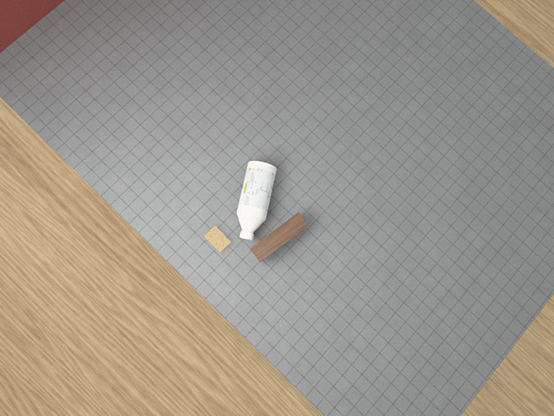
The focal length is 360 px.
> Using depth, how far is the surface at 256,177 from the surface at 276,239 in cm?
14 centimetres
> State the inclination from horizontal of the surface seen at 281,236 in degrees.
0 degrees
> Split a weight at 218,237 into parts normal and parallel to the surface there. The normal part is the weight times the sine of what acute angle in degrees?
90 degrees
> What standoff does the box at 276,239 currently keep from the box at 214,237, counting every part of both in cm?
5 centimetres
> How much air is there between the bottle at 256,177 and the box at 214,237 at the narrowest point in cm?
3 centimetres
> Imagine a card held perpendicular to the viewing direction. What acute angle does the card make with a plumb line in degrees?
81 degrees
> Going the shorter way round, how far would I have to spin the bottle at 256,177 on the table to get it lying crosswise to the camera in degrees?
78 degrees
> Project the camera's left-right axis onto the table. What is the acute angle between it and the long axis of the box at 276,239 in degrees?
37 degrees
